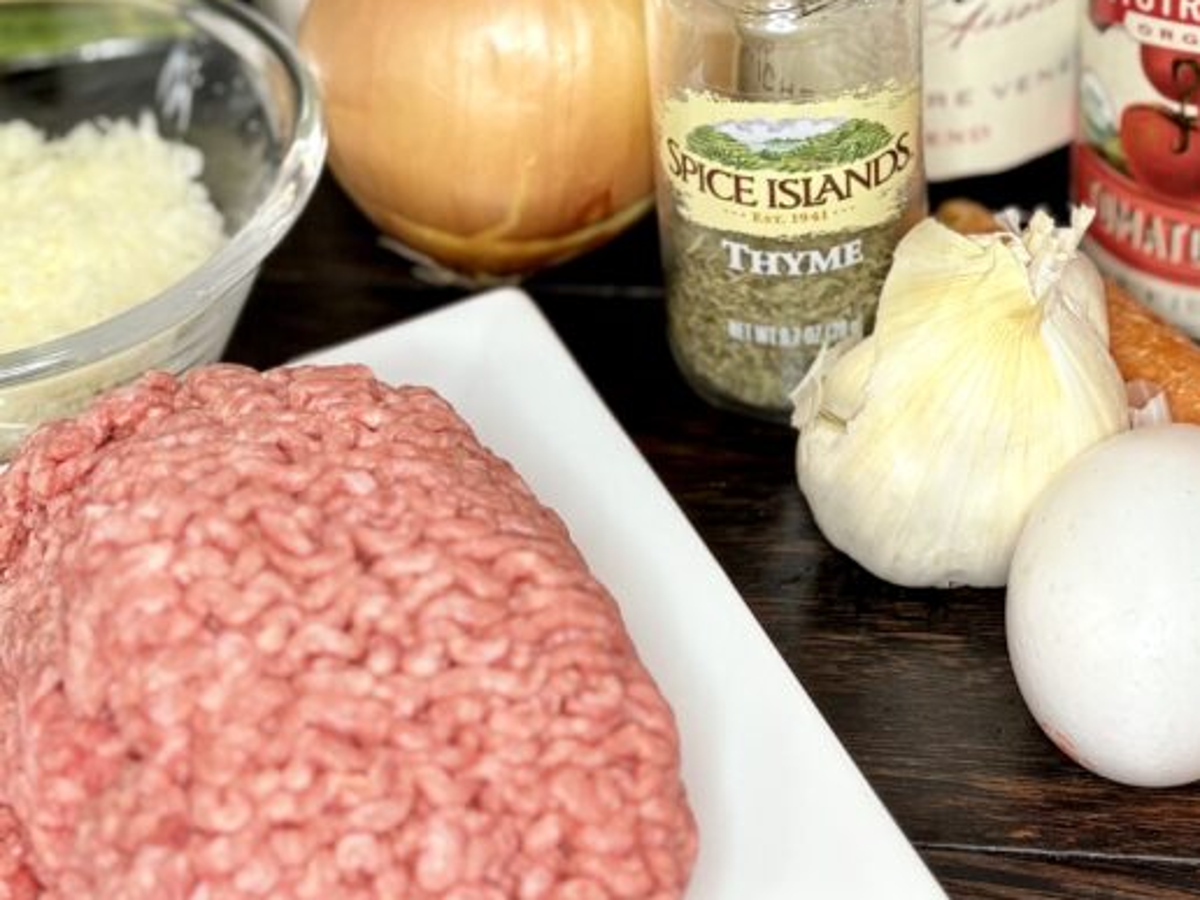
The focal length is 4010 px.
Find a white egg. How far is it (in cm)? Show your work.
Location: (1159, 603)
Edge pixels: (1145, 780), (1177, 429)
Span in the image = √((1177 − 1145)² + (780 − 429)²) = 352 px
True span ≈ 5.6 cm
Depth = focal length × true span / span in the image = 4010 × 5.6 / 352 = 63.8 cm
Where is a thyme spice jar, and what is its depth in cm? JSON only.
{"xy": [780, 77], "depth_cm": 69.8}
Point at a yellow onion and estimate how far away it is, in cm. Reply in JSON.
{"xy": [489, 63], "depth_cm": 72.3}
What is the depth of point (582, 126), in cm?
73.1
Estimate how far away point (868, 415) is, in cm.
67.5
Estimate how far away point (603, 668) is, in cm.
59.7
